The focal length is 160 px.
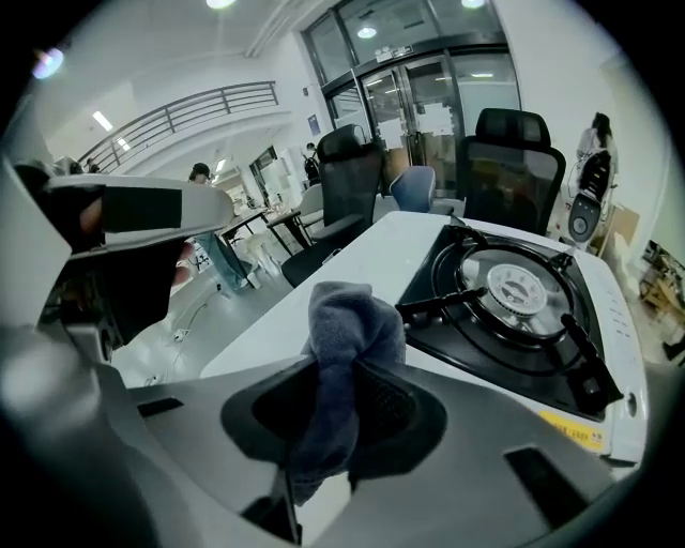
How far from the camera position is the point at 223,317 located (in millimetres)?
1621

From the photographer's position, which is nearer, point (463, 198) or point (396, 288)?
point (396, 288)

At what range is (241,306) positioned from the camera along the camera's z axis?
1684mm

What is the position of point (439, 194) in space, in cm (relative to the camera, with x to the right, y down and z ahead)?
(188.4, -156.1, 252.8)

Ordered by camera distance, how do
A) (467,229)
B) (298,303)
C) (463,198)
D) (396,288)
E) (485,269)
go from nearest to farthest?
1. (485,269)
2. (467,229)
3. (396,288)
4. (298,303)
5. (463,198)

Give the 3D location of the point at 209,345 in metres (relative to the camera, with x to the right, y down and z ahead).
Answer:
(-1.335, 0.697, 1.345)

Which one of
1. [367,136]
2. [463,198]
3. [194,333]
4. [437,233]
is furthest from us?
[367,136]

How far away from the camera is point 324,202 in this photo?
1.057 meters

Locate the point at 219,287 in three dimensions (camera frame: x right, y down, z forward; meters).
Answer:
(-1.825, 0.145, 2.177)

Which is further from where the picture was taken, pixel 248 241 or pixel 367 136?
pixel 367 136

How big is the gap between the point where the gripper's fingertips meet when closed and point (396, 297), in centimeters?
18.4

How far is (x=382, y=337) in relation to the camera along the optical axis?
10.5 centimetres

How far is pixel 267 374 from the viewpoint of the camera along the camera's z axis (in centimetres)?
6.7

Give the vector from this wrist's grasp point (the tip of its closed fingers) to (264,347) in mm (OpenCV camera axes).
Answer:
(-116, 64, 140)

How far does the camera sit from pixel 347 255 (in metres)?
0.392

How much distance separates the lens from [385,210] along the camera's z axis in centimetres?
275.1

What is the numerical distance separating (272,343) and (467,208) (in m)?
1.007

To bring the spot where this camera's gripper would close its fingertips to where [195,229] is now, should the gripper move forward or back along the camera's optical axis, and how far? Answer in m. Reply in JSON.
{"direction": "back", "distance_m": 0.037}

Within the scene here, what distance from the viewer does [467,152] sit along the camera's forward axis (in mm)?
541

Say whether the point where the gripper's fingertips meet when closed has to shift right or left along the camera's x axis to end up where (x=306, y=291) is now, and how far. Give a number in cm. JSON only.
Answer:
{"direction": "left", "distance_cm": 5.8}

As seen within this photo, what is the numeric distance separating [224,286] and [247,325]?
0.951 m

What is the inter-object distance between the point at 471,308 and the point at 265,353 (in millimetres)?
280

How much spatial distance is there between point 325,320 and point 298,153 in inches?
191.99

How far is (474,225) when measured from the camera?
346 mm

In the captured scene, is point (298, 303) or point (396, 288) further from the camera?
point (298, 303)

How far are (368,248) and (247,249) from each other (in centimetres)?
208.9

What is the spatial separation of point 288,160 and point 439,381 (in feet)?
16.296
